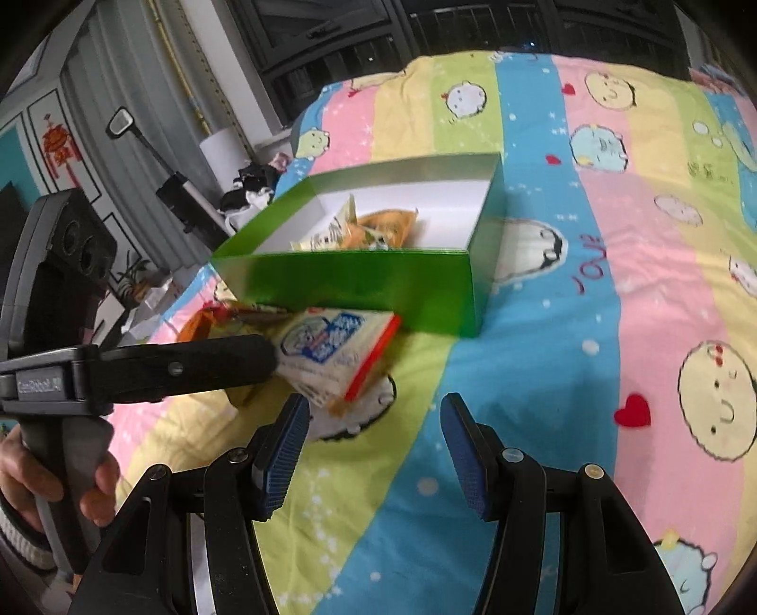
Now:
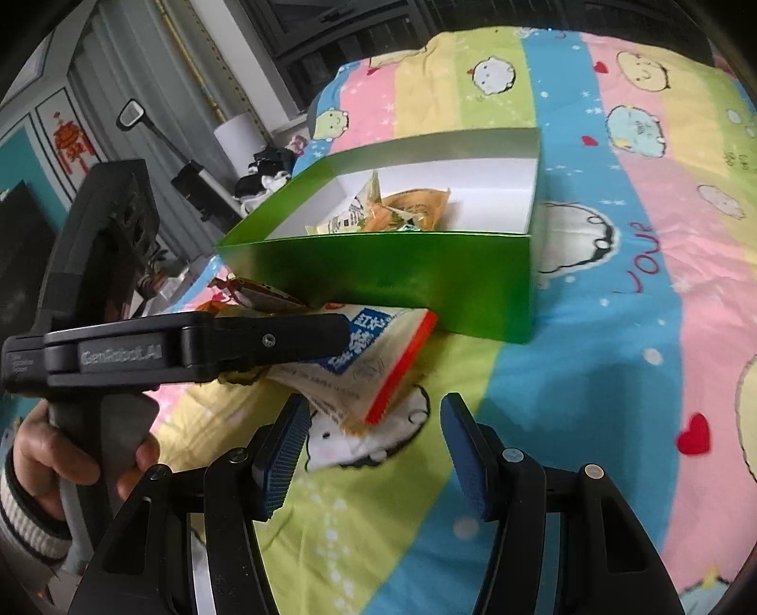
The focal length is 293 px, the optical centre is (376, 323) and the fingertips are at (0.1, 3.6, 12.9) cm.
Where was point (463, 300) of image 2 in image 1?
[423, 305]
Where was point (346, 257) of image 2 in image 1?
[325, 271]
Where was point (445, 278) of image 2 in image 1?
[408, 287]
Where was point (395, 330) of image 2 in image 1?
[367, 329]
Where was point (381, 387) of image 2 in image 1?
[355, 375]
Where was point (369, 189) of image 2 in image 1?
[346, 211]
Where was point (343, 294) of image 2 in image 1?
[323, 301]
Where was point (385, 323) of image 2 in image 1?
[359, 323]
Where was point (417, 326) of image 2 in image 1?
[384, 326]
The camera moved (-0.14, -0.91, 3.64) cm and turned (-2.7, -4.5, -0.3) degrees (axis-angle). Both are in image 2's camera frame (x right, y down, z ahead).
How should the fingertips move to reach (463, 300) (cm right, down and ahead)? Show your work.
In image 1: (423, 305)
Lens distortion: too large to triangulate
Depth by eye ≈ 14.4 cm
Right of the camera = (x - centre x) * depth / focal length = (463 - 376) * 14.4 / 293 = 4.3 cm
Down from the camera = (y - centre y) * depth / focal length = (300 - 323) * 14.4 / 293 = -1.1 cm
Offset = (right, down, depth) - fingertips = (4.3, -1.1, 14.4) - (0.1, 3.6, 12.9) = (4.2, -4.7, 1.5) cm
Between the fingers? no
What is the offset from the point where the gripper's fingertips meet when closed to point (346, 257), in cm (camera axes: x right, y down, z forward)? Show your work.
In image 1: (325, 271)
Lens distortion: small
Corrected for the turn = (325, 271) rotated by (2.7, 4.5, 0.3) degrees = (348, 257)
Shift in x = 348 - 346 = 2 px, too small to triangulate
Depth by eye ≈ 16.2 cm
Right of the camera = (x - centre x) * depth / focal length = (346 - 376) * 16.2 / 293 = -1.7 cm
Down from the camera = (y - centre y) * depth / focal length = (257 - 323) * 16.2 / 293 = -3.6 cm
Offset = (right, down, depth) - fingertips = (-1.7, -3.6, 16.2) - (0.1, 3.6, 12.9) = (-1.8, -7.2, 3.3) cm
Between the fingers? no
